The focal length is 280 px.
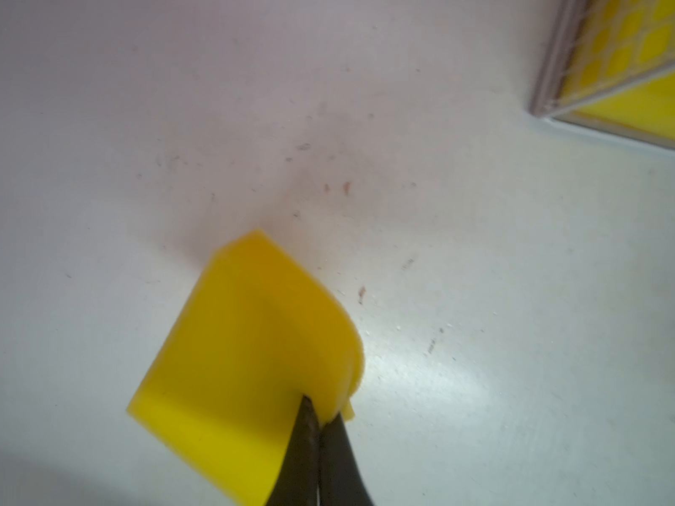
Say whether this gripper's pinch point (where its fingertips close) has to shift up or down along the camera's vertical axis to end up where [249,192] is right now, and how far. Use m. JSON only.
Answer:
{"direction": "up", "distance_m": 0.085}

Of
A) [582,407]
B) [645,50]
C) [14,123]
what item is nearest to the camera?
[645,50]

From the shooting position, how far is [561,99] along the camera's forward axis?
0.15 meters

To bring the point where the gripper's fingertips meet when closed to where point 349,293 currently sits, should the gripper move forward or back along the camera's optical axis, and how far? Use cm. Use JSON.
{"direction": "forward", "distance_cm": 9.1}

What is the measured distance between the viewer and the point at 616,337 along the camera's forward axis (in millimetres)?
195

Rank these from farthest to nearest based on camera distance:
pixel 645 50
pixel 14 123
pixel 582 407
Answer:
pixel 582 407
pixel 14 123
pixel 645 50

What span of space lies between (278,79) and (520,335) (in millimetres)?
213

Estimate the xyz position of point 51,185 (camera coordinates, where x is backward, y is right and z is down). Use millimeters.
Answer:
(-169, -186, -41)

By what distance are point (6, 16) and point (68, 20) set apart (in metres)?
0.04

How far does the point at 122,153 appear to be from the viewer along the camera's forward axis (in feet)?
0.55

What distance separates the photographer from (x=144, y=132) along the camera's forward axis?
16.6cm

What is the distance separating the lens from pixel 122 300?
0.596 ft

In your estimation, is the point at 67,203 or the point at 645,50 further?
the point at 67,203

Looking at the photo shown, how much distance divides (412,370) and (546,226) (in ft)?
0.39

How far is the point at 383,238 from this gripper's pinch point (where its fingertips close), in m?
0.11

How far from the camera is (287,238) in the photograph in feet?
0.59

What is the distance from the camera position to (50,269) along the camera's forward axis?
0.581 ft

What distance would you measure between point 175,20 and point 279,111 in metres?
0.08

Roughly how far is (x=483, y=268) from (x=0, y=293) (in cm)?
32.5

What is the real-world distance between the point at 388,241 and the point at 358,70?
3.78 inches

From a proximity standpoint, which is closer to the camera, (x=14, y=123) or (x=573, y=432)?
(x=14, y=123)

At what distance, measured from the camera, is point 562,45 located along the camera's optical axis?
0.16 meters

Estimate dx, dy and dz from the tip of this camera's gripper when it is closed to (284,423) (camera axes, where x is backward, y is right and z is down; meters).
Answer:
(-0.007, -0.011, 0.008)

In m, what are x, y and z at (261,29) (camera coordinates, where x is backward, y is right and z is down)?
(-0.160, -0.045, -0.122)

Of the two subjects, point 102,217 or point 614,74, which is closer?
point 614,74

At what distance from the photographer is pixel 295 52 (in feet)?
0.53

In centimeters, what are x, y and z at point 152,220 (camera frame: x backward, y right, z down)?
(-17.4, -12.0, -2.0)
